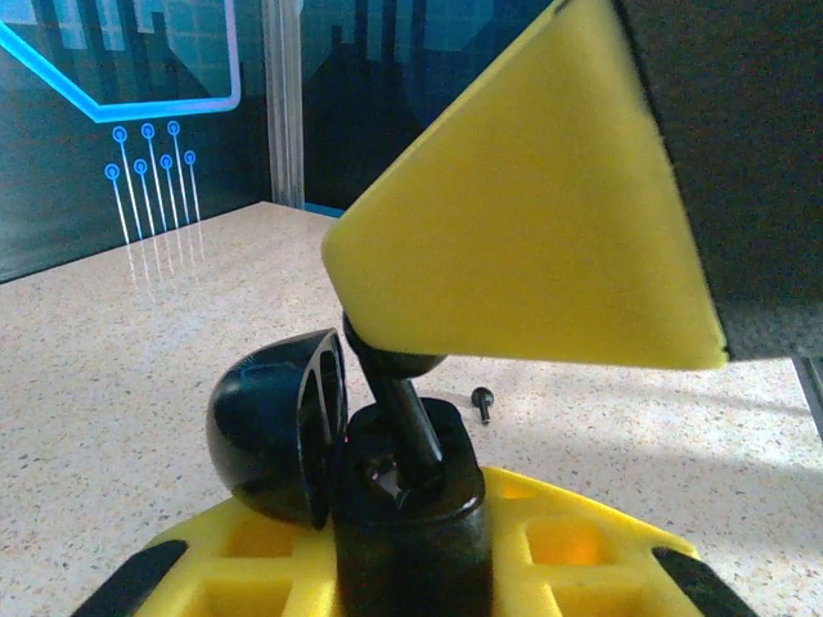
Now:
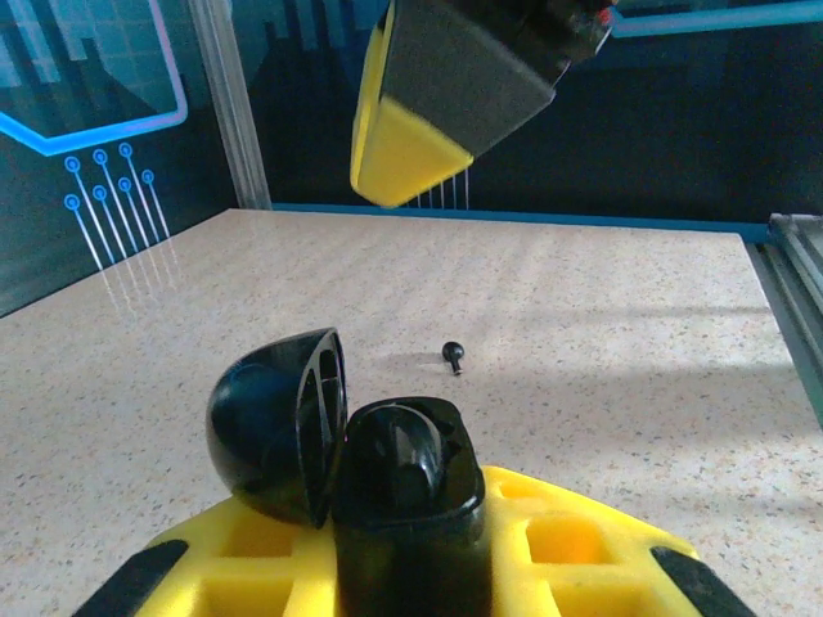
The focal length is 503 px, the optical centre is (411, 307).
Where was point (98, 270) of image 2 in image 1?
[124, 244]
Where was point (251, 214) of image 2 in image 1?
[283, 210]
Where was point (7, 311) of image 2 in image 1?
[28, 271]
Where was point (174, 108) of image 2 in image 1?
[227, 94]
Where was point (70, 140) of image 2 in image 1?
[121, 110]
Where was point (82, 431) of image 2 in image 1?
[93, 417]
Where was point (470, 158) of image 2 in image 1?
moved
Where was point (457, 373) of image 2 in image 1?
[485, 422]
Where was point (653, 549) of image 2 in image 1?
on the gripper
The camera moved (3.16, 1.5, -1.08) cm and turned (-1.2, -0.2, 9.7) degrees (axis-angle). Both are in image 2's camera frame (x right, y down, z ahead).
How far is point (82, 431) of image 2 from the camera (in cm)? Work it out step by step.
Match in image 1: (93, 417)
Lens distortion: small
Without the rotation = (93, 417) rotated by (1.2, 0.2, -9.7) degrees = (119, 457)
Shift in x = 119 - 82 = 37 px
Pixels from centre = 119 - 411 = -292 px
Depth = (focal length * move right - pixels from centre * move ahead) / shift = (503 * 3.16 - (-292) * (-1.08)) / 37 = (1589.48 - 315.36) / 37 = 1274.12 / 37 = 34.4 cm
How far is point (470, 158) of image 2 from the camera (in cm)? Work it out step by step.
Match in image 1: it moved, so can't triangulate
Depth by eye ≈ 16.1 cm
